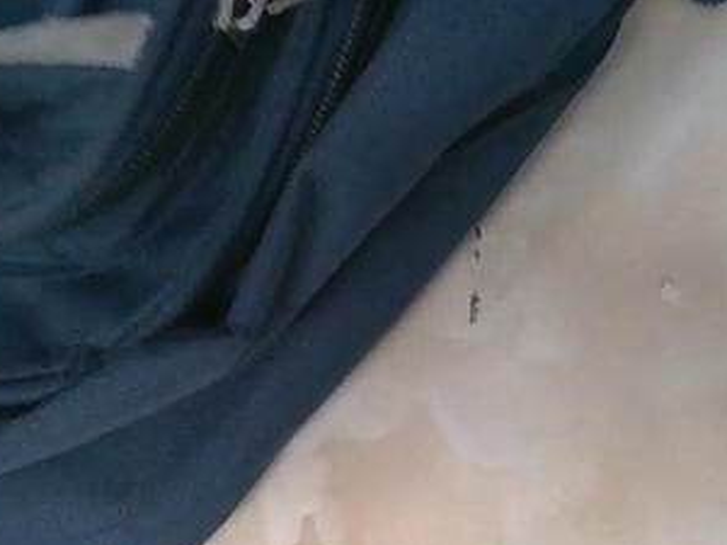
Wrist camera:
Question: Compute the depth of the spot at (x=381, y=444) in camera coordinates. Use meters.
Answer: 0.206 meters.

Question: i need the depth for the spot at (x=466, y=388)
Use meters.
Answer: 0.200 meters.

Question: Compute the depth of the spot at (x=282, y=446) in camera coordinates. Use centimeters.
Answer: 21.2 centimeters.

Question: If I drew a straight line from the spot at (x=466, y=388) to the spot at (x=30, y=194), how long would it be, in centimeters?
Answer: 9.4 centimeters.

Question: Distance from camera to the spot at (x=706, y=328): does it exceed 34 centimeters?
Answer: No.

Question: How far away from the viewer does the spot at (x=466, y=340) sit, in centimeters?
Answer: 20.2 centimeters.

